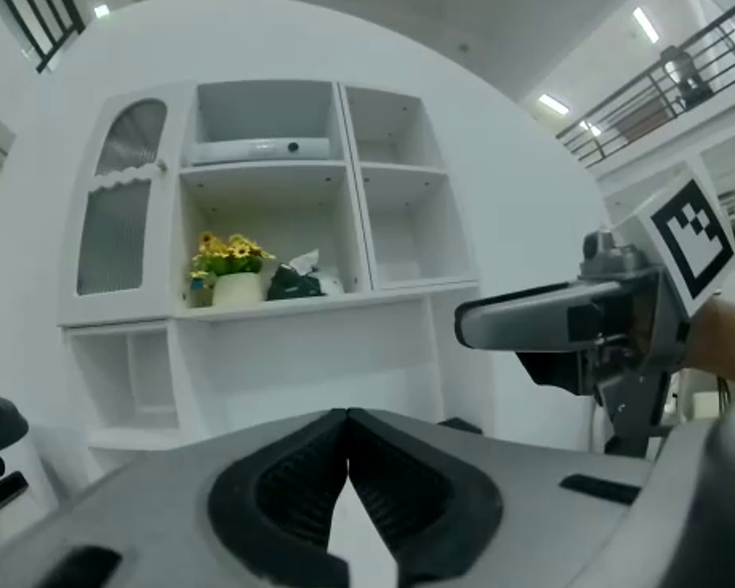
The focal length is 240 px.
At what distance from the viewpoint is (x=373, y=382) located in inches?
28.60

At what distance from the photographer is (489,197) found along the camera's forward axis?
960 mm

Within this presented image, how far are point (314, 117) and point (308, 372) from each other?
815mm

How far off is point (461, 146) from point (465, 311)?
1.12m

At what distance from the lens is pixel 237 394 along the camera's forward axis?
59.5 cm

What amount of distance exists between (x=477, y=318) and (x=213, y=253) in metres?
0.51

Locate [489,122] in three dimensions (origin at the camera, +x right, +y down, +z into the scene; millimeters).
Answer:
(685, -936, 1103)

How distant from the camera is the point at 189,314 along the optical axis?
392 mm

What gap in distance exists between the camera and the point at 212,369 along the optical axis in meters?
0.56

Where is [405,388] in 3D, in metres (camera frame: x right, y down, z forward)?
(0.128, 0.308, 0.757)

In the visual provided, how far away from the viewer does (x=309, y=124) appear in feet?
2.31

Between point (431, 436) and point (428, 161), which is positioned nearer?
point (431, 436)

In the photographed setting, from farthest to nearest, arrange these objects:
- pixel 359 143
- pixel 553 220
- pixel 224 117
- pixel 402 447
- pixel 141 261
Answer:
pixel 553 220 → pixel 359 143 → pixel 224 117 → pixel 141 261 → pixel 402 447

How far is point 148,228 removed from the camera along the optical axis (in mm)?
363

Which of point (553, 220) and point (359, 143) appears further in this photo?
point (553, 220)

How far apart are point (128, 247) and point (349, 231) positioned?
0.49 m

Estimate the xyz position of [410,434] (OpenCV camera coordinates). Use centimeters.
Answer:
(1.7, 5.2, 8.3)

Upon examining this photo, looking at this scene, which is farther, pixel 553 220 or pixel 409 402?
pixel 553 220

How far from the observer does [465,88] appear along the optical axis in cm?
113.1

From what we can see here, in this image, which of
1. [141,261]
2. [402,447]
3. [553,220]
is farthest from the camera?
[553,220]

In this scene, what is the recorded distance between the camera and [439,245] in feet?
2.32

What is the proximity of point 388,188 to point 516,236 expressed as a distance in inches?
26.43

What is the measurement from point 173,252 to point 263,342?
1.135 ft
